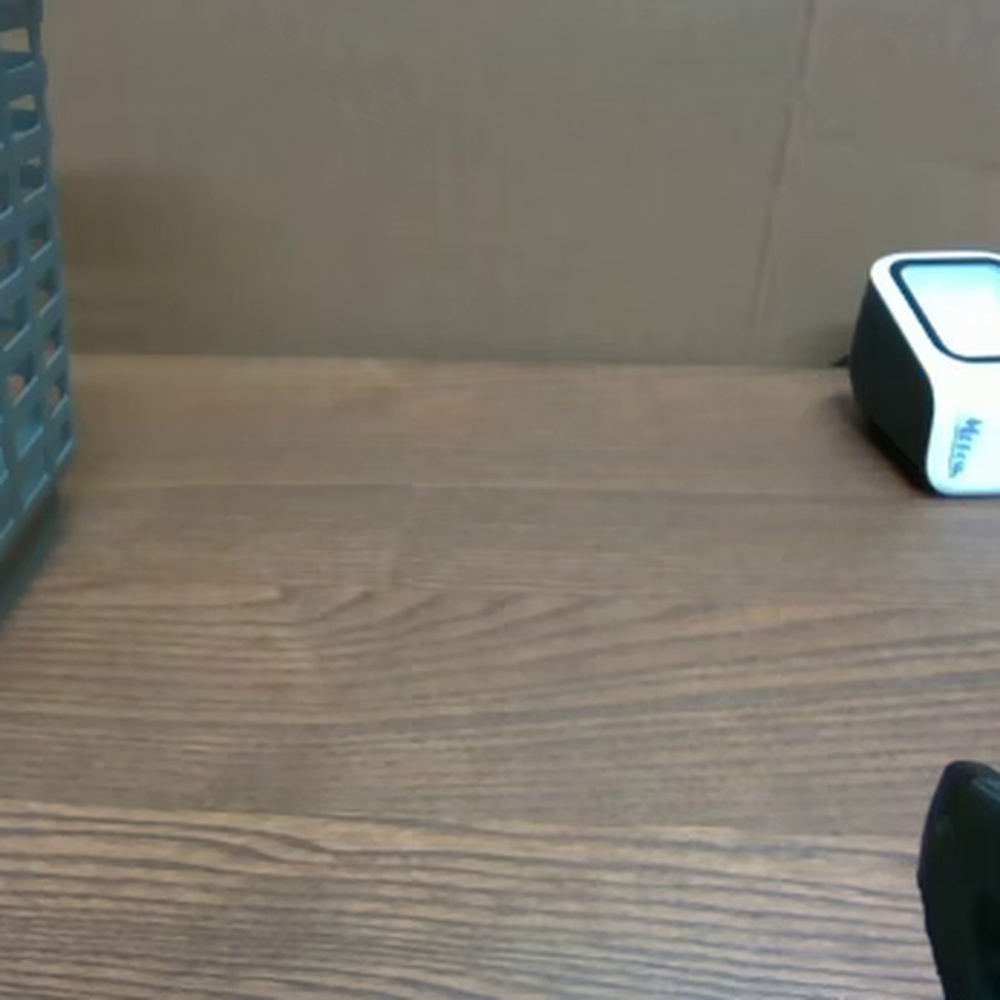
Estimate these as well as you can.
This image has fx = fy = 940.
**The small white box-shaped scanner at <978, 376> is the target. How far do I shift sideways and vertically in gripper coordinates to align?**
267mm right / 76mm down

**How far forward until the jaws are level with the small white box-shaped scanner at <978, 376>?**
350mm

